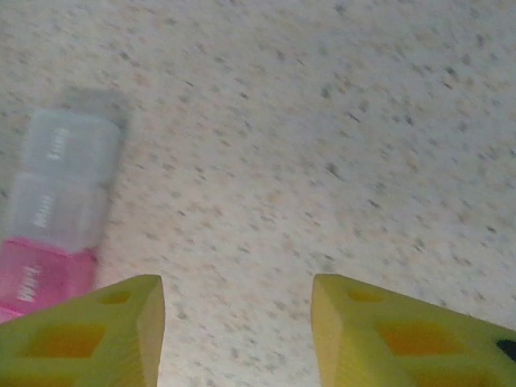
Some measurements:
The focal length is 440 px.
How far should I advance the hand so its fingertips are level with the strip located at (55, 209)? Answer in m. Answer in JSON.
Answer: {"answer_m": 0.083}
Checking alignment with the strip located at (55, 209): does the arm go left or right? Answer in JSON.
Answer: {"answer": "left"}
